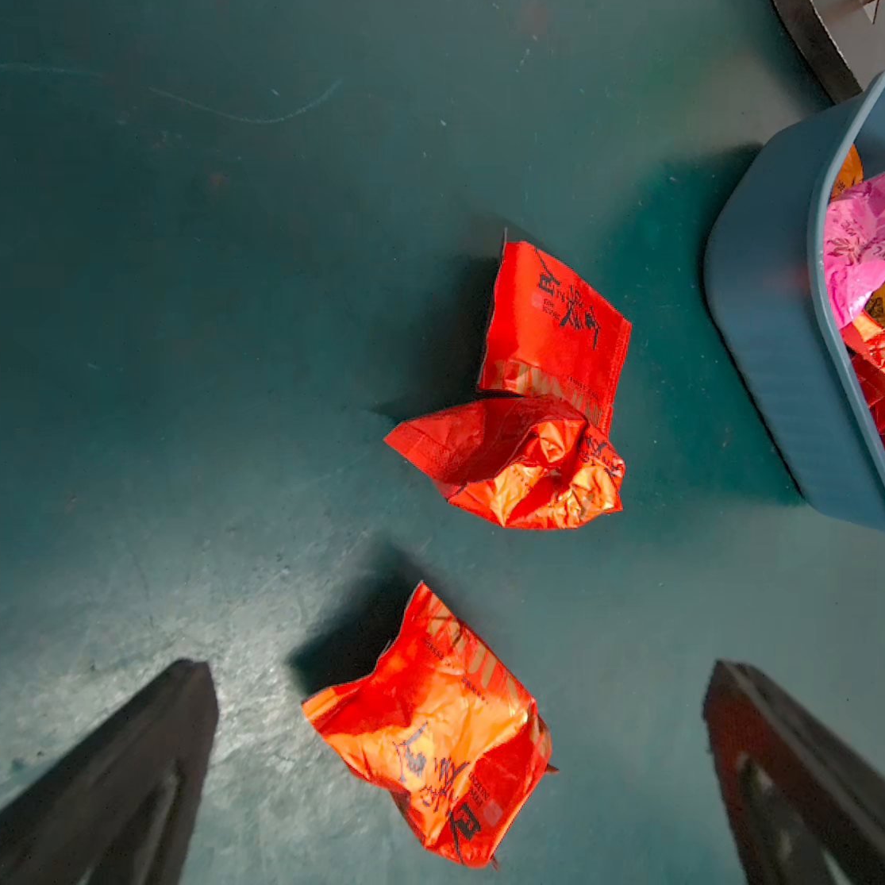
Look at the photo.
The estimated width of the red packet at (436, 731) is 67 millimetres.
